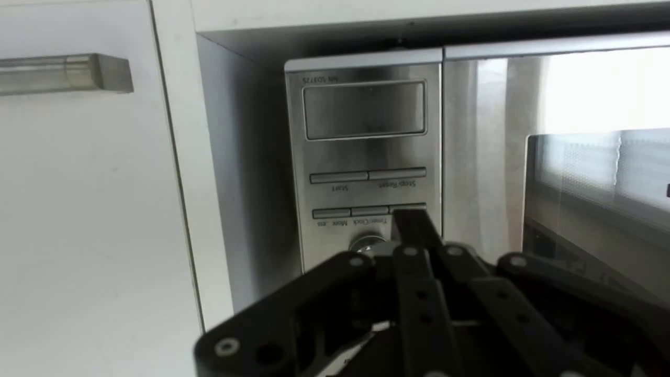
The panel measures nine centimetres across.
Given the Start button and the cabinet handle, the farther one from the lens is the Start button.
